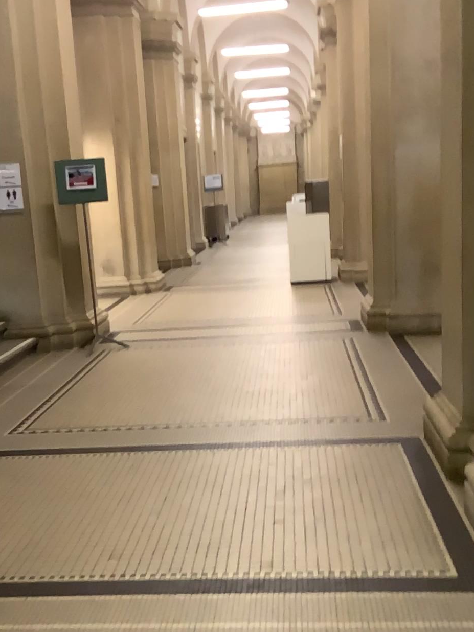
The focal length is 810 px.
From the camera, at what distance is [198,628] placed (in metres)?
2.71

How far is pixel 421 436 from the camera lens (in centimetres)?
455

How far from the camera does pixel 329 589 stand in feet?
9.63

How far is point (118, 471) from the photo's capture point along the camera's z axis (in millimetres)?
4313

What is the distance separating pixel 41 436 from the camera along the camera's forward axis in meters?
4.89

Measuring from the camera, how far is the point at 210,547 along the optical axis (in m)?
3.33

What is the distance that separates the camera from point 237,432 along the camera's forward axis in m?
4.84

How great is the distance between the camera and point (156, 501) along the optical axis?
3863mm

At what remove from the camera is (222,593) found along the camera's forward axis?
2.95m
